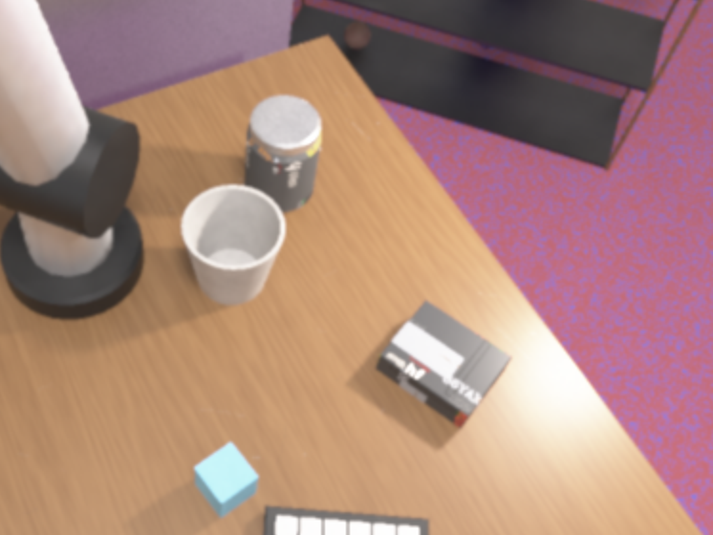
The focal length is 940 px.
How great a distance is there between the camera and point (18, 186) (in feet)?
2.271

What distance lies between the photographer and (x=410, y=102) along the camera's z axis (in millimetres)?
2263

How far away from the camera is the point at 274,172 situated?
0.862 meters

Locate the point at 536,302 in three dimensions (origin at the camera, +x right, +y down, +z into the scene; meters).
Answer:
(0.368, 0.073, 2.005)

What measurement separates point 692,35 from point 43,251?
216.1 centimetres

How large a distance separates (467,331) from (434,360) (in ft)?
0.141

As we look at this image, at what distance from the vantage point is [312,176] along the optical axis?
89.5 cm

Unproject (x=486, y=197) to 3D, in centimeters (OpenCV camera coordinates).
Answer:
(28.6, -15.6, 214.4)

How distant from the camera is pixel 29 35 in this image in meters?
0.549

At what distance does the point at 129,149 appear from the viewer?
0.739m

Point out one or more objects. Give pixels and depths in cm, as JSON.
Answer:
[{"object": "jar", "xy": [283, 151], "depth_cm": 84.1}, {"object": "box", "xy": [442, 363], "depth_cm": 81.8}]

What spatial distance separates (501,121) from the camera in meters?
2.265

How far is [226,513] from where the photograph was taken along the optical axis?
0.743 metres
